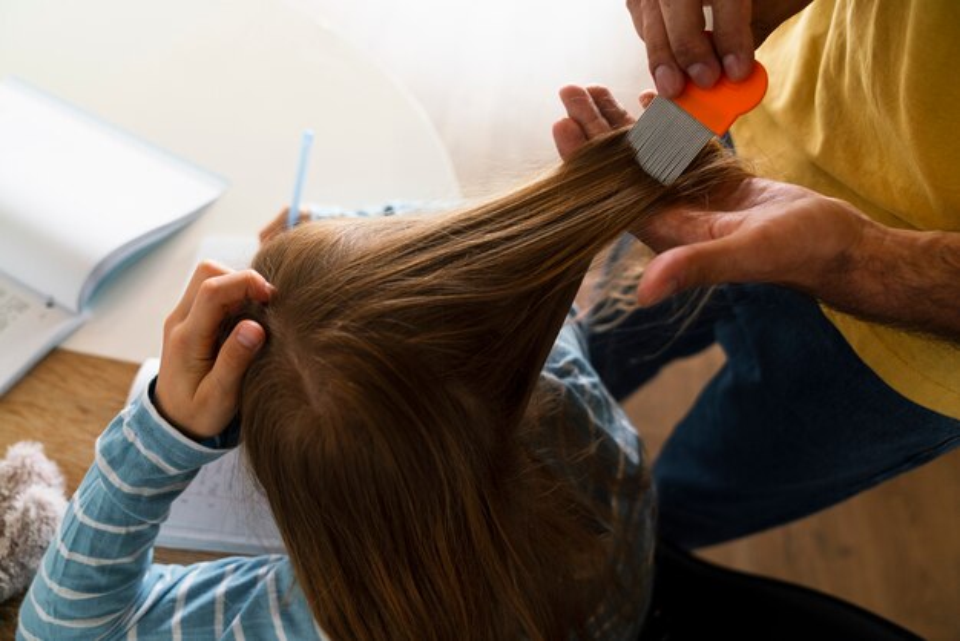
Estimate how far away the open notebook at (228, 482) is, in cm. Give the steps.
Edges: (202, 239), (228, 553)
True size ~ 27.9 cm
Size in pixels = sqrt((228 - 202)**2 + (553 - 239)**2) = 315 px
Focal length ~ 800 px
Depth = focal length * true size / size in pixels = 800 * 27.9 / 315 = 70.9 cm
